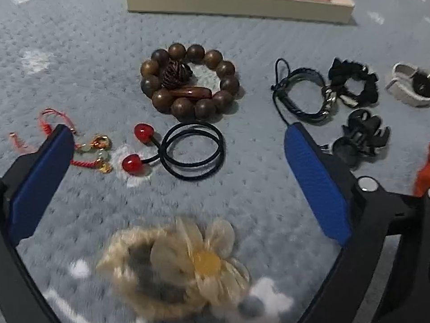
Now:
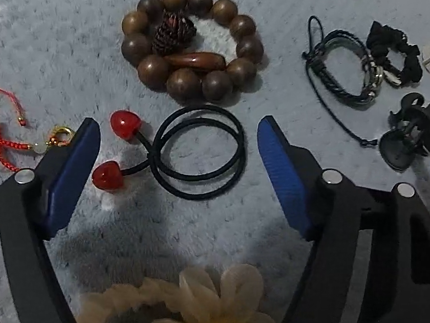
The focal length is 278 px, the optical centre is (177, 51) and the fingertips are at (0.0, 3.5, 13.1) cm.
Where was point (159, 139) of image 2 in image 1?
[165, 142]
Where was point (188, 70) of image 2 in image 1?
[185, 98]
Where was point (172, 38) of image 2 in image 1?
[175, 78]
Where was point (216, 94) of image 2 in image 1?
[204, 114]
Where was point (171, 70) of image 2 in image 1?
[174, 99]
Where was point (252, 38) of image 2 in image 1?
[232, 77]
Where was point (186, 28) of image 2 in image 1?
[184, 71]
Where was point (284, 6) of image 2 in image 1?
[260, 52]
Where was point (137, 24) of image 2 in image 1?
[151, 69]
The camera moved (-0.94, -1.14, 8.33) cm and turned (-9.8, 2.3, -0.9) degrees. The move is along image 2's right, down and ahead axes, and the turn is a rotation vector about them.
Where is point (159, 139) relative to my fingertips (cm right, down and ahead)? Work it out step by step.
In image 1: (165, 142)
Lens distortion: small
Without the rotation = (165, 142) rotated by (9.8, -2.3, 0.9) degrees = (153, 92)
Disparity in y = 92 - 139 = -47 px
Pixels from centre = 92 - 51 = 41 px
Depth = (focal length * move down - pixels from centre * move ahead) / disparity = (278 * (-1.14) - 41 * 8.33) / (-47) = (-316.92 - 341.53) / (-47) = -658.45 / (-47) = 14.0 cm
Right of the camera ~ -0.9 cm
Down from the camera ~ 4.6 cm
From the fingertips = (right, down, depth) - fingertips = (-0.9, 4.6, 14.0) - (0.0, 3.5, 13.1) = (-0.9, 1.1, 0.9) cm
Between the fingers? maybe
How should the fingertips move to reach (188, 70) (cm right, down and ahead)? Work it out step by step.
In image 1: (185, 98)
Lens distortion: small
Without the rotation = (185, 98) rotated by (9.8, -2.3, 0.9) degrees = (173, 50)
Disparity in y = 50 - 70 = -20 px
Pixels from centre = 50 - 51 = -1 px
Depth = (focal length * move down - pixels from centre * move ahead) / disparity = (278 * (-1.14) - (-1) * 8.33) / (-20) = (-316.92 - (-8.33)) / (-20) = -308.59 / (-20) = 15.4 cm
Right of the camera = (x - centre x) * depth / focal length = (188 - 177) * 15.4 / 278 = 0.6 cm
Down from the camera = (y - centre y) * depth / focal length = (70 - 51) * 15.4 / 278 = 1.1 cm
From the fingertips = (right, down, depth) - fingertips = (0.6, 1.1, 15.4) - (0.0, 3.5, 13.1) = (0.6, -2.4, 2.3) cm
Between the fingers? no
